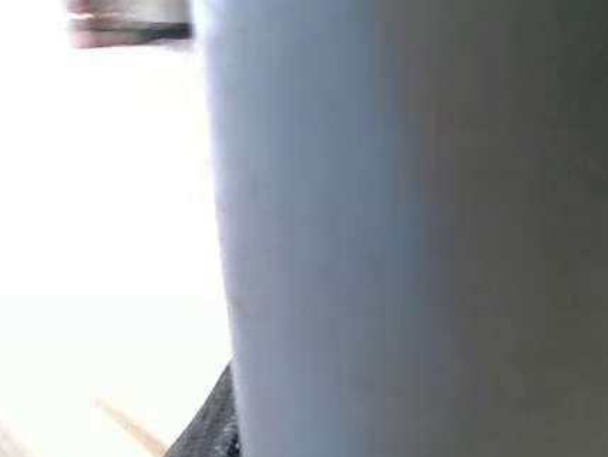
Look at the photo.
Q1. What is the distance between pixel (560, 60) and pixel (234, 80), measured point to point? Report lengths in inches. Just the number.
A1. 1.0

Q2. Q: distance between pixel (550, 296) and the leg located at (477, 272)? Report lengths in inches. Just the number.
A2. 0.2

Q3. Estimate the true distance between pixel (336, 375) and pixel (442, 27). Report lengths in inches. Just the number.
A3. 1.1

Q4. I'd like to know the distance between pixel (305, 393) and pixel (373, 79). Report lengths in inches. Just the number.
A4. 1.1

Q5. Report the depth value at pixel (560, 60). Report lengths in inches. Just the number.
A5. 1.4

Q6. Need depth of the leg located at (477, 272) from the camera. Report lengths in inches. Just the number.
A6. 1.6

